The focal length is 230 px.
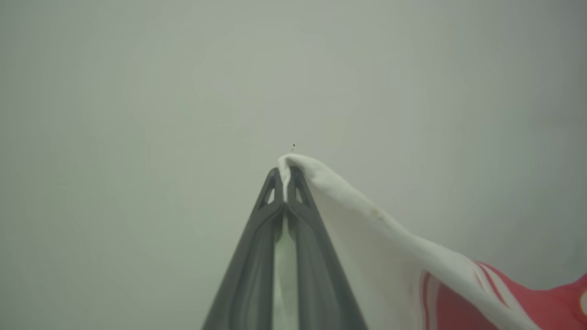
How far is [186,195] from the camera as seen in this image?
0.37 meters

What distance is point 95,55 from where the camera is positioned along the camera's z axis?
1.066 feet

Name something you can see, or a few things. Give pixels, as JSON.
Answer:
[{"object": "pale plain wall", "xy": [137, 91]}]
